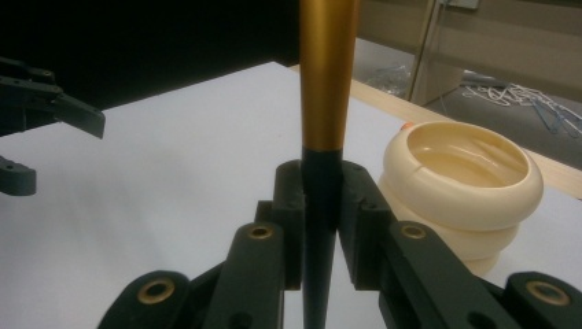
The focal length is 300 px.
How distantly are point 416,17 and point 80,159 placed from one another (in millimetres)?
1553

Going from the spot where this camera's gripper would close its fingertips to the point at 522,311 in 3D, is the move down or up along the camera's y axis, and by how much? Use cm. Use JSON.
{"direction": "down", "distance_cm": 1.9}

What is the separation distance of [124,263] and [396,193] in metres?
0.230

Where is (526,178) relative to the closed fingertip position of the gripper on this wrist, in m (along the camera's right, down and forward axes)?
(0.139, 0.003, 0.073)

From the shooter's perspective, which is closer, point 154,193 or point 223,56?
point 154,193

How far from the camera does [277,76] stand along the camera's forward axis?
0.559m

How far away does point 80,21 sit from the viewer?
2.159ft

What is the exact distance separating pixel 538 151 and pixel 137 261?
5.840ft

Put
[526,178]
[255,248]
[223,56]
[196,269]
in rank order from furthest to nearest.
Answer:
[223,56] → [196,269] → [526,178] → [255,248]

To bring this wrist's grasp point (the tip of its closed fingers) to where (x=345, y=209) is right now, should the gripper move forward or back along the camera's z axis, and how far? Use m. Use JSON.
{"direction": "back", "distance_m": 0.028}

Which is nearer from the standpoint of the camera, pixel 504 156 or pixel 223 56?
pixel 504 156

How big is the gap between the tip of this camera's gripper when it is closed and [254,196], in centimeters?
21.0

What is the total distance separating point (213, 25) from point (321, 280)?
973 mm

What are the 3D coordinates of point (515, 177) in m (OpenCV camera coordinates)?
(0.160, 0.009, 0.210)

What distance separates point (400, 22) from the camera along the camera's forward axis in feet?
4.945

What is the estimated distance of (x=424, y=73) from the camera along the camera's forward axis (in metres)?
1.549

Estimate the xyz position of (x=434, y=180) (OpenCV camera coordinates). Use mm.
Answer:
(91, 10, 187)

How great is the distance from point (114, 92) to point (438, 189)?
82.4 cm

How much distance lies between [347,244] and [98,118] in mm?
252

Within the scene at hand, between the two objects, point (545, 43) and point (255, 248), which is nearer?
point (255, 248)

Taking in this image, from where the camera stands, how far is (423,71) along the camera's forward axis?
1.543 meters

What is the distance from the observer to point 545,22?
3.747 feet

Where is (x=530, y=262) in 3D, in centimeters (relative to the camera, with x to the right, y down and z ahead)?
(20.3, 8.3, 25.1)

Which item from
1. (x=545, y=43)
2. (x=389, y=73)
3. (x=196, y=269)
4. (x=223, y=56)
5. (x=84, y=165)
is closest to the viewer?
(x=196, y=269)

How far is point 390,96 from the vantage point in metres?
0.543

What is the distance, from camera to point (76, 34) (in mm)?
662

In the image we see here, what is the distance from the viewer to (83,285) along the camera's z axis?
23.8 centimetres
